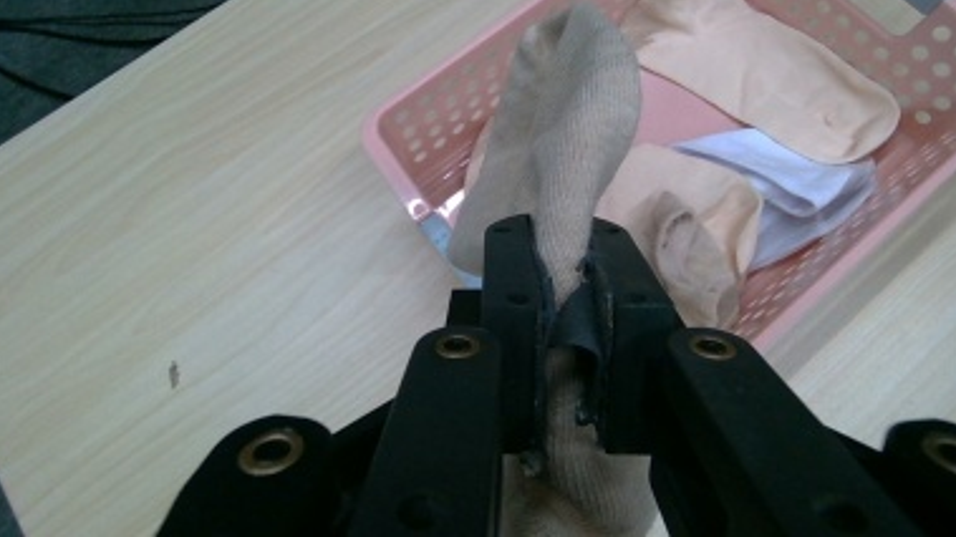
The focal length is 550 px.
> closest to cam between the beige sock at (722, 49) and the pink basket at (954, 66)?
The pink basket.
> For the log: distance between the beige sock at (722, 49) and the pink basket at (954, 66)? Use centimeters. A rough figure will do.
About 13cm.
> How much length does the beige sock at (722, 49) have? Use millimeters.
About 179mm.
